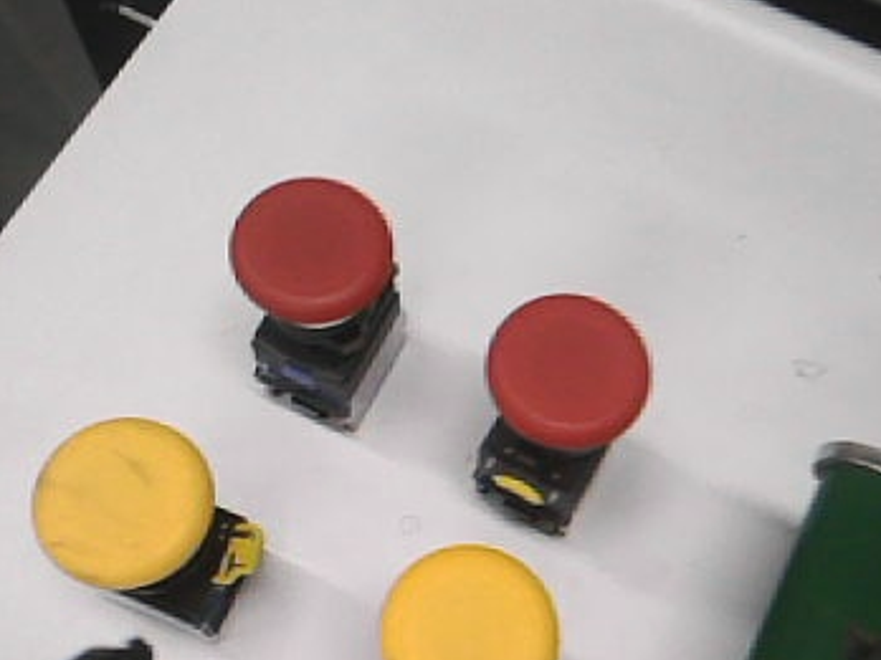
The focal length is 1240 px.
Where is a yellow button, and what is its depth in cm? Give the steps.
Position in the image: (467, 623)
Edge pixels: (383, 635), (558, 635)
Size in the image = 558 − 383 = 175 px
True size ≈ 3.6 cm
Depth = focal length × true size / size in the image = 1240 × 3.6 / 175 = 25.5 cm
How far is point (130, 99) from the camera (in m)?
0.385
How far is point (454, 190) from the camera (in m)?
0.380
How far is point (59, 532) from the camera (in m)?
0.263
